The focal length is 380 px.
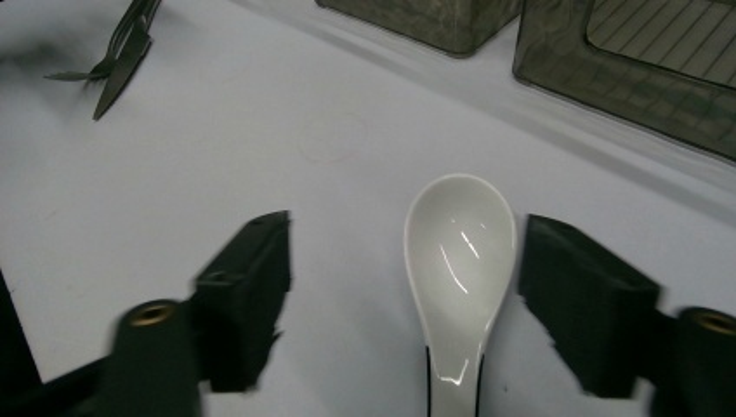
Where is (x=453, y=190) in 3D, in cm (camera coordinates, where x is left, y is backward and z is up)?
(-3.5, -15.2, 0.7)

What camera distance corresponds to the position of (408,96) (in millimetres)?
218

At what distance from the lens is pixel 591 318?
7.0 cm

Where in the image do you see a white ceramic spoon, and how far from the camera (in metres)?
(460, 252), 0.154 metres

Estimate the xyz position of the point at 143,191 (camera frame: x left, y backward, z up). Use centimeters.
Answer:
(12.7, -21.2, 0.9)

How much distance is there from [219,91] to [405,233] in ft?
0.580

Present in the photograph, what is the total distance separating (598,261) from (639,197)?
11.2 cm

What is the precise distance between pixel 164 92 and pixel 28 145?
0.098m

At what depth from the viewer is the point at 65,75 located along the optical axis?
285mm

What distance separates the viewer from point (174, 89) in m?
0.266

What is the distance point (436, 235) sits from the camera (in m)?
0.156

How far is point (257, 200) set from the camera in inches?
7.60

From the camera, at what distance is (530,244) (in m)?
0.091

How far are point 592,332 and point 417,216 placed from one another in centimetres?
9.1

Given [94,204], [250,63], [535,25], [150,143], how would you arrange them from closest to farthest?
[535,25] → [94,204] → [150,143] → [250,63]

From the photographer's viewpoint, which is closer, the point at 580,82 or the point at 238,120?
the point at 580,82

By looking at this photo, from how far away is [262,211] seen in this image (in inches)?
7.42

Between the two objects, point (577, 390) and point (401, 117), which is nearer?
point (577, 390)
